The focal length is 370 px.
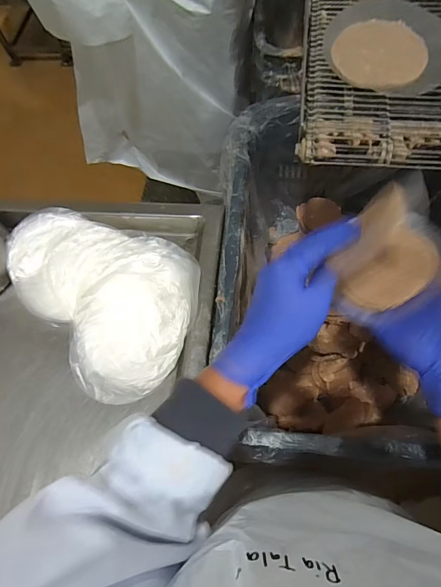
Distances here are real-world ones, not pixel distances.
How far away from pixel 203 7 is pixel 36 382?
24.54 inches

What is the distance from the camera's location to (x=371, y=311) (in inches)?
13.43

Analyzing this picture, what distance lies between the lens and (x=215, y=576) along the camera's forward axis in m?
0.191

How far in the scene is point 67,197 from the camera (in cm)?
193.8

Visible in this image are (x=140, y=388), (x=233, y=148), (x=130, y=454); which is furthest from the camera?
(x=233, y=148)

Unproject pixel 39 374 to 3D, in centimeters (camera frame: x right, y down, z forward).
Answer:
(-22.6, 10.5, 48.1)

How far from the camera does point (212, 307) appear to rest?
1.552 ft

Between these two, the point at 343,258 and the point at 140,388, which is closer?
the point at 343,258

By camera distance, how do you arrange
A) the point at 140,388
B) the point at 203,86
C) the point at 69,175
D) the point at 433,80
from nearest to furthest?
1. the point at 433,80
2. the point at 140,388
3. the point at 203,86
4. the point at 69,175

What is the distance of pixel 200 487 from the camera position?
0.899ft

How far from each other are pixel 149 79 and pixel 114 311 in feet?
1.718

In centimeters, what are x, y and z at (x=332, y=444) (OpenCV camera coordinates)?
(11.8, 15.9, 36.8)

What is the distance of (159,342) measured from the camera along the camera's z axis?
1.518 feet

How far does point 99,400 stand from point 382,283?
353 mm

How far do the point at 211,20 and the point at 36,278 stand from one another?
1.667ft

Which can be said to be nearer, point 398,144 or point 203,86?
point 398,144

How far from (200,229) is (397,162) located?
281 mm

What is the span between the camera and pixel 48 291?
496 mm

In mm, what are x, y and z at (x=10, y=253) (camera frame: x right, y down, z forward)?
(-283, -53, 530)

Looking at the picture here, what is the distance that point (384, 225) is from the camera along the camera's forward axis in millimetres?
357

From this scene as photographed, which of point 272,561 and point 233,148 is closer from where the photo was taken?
point 272,561

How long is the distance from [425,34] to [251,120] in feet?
0.903

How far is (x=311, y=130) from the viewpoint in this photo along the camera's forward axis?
1.095 feet
